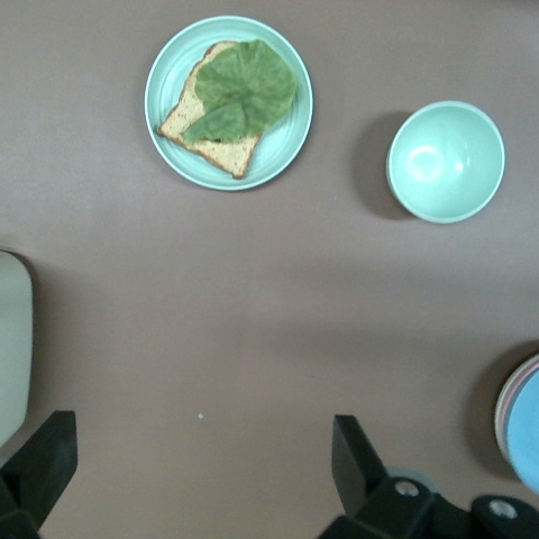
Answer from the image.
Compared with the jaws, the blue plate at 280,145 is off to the right.
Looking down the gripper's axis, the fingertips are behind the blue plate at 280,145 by 15.2 in.
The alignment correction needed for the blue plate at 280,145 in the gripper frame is 2.7 in right and 7.4 in up.
